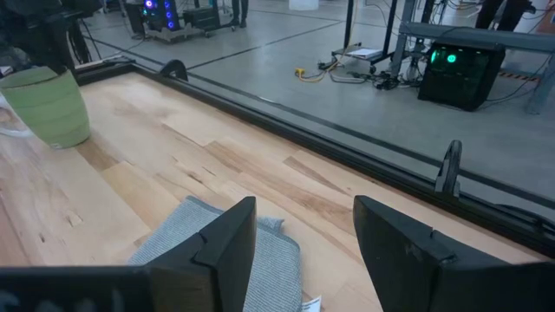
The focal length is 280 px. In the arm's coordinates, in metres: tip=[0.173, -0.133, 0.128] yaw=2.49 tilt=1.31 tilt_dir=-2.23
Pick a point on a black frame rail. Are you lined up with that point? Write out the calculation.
Black frame rail: pixel (509, 221)
Going straight down, the gripper lands: below the image
Gap right in the image: about 0.218 m
Gap up in the image: about 0.107 m
Image right, in the arm's axes = (cos(yaw), sin(yaw)) = (cos(2.49), sin(2.49)) = (-0.795, 0.606)
Image up, in the arm's axes = (-sin(yaw), cos(yaw)) = (-0.606, -0.795)
Move = gap right * image right + gap up * image up = 0.218 * (-0.795, 0.606) + 0.107 * (-0.606, -0.795) = (-0.238, 0.047) m
Target = tip + move = (0.173, -0.133) + (-0.238, 0.047) = (-0.065, -0.086) m
Length of the move = sqrt((-0.238)^2 + 0.047^2) = 0.243 m
Lined up (within 0.02 m)? 0.243 >= 0.02, so no
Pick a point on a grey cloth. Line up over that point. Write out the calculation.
Grey cloth: pixel (274, 295)
Going straight down, the gripper lands: below the image
Gap right in the image: about -0.011 m
Gap up in the image: about 0.039 m
Image right, in the arm's axes = (cos(yaw), sin(yaw)) = (cos(2.49), sin(2.49)) = (-0.795, 0.606)
Image up, in the arm's axes = (-sin(yaw), cos(yaw)) = (-0.606, -0.795)
Move = gap right * image right + gap up * image up = -0.011 * (-0.795, 0.606) + 0.039 * (-0.606, -0.795) = (-0.015, -0.038) m
Target = tip + move = (0.173, -0.133) + (-0.015, -0.038) = (0.158, -0.171) m
Length of the move = sqrt((-0.015)^2 + (-0.038)^2) = 0.041 m
Lined up before moving (within 0.02 m)? 0.041 >= 0.02, so no
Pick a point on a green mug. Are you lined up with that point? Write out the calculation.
Green mug: pixel (41, 94)
Going straight down, the gripper lands: below the image
Gap right in the image: about -0.331 m
Gap up in the image: about 0.278 m
Image right, in the arm's axes = (cos(yaw), sin(yaw)) = (cos(2.49), sin(2.49)) = (-0.795, 0.606)
Image up, in the arm's axes = (-sin(yaw), cos(yaw)) = (-0.606, -0.795)
Move = gap right * image right + gap up * image up = -0.331 * (-0.795, 0.606) + 0.278 * (-0.606, -0.795) = (0.095, -0.422) m
Target = tip + move = (0.173, -0.133) + (0.095, -0.422) = (0.268, -0.555) m
Length of the move = sqrt(0.095^2 + (-0.422)^2) = 0.433 m
Lined up (within 0.02 m)? 0.433 >= 0.02, so no
